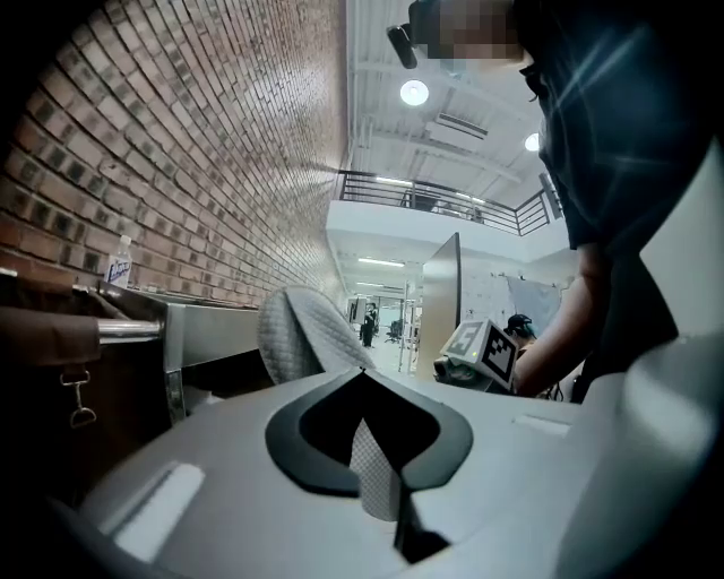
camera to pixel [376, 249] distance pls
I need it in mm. 3538 millimeters
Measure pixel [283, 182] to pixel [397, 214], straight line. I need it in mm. 2240 millimeters
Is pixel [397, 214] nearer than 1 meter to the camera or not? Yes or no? no
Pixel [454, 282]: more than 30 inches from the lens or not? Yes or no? yes
